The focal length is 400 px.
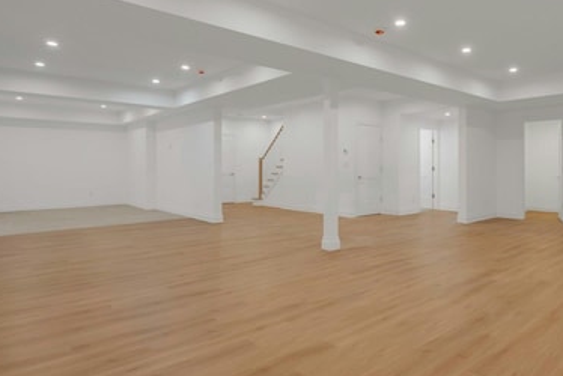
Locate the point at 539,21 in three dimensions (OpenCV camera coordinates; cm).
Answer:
(320, -207, 433)

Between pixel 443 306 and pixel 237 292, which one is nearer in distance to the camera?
pixel 443 306

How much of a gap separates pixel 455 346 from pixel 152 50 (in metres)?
5.93

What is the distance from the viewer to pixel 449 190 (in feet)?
36.2

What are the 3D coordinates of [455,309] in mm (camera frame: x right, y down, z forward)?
(1580, 1092, 3377)

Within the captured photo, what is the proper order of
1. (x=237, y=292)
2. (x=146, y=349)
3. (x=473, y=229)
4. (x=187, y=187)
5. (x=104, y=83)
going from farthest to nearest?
(x=187, y=187), (x=104, y=83), (x=473, y=229), (x=237, y=292), (x=146, y=349)

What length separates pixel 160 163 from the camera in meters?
12.8

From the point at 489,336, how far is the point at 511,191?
24.5 feet

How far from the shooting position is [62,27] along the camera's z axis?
5484 millimetres

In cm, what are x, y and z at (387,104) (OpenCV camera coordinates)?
(291, -226, 1023)

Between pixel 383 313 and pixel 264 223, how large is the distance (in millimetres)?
6136

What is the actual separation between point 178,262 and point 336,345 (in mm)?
3467

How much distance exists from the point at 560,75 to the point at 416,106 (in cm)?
354

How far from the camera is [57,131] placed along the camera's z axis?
45.9 ft

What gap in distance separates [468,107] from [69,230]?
9.03 metres

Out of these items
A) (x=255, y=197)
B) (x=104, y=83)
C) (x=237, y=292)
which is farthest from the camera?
(x=255, y=197)

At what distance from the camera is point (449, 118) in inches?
421

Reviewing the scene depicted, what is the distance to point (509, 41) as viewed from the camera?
5.09 metres

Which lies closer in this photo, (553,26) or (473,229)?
(553,26)

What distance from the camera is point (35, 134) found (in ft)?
44.9

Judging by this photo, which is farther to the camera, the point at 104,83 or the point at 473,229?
the point at 104,83

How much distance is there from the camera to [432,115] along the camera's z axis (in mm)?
10414

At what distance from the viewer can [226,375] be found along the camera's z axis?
258 centimetres
